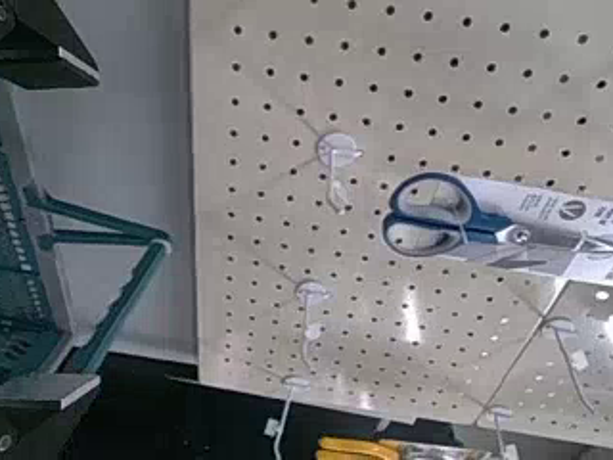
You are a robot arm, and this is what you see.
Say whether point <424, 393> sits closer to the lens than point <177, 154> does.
no
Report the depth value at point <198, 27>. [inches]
13.1 inches
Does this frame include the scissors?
yes
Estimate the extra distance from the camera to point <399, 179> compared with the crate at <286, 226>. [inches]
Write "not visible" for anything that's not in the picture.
not visible
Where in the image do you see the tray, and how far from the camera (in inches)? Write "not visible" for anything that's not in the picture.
not visible
